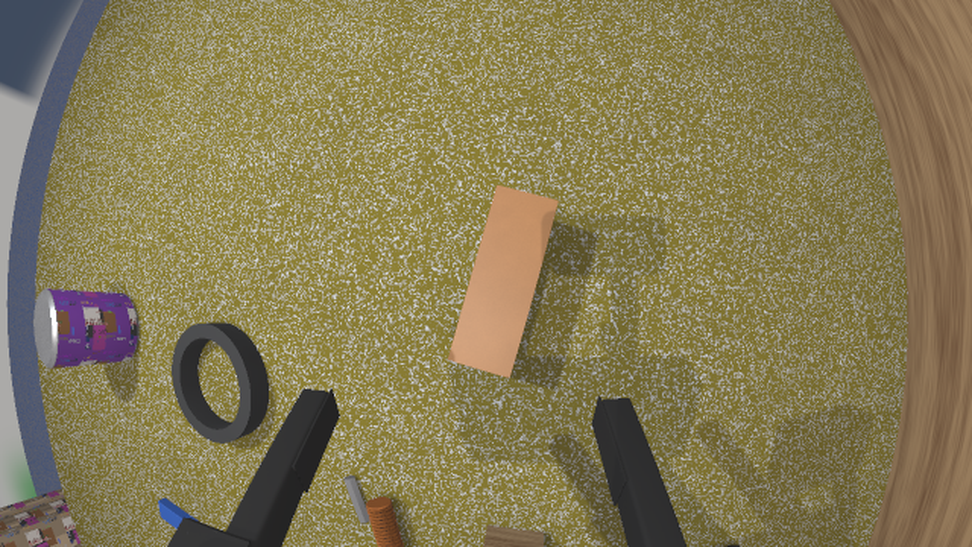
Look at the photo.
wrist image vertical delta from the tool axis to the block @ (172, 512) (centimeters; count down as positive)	25.3
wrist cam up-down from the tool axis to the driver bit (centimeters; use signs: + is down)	17.1
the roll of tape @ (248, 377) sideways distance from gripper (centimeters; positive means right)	-17.2
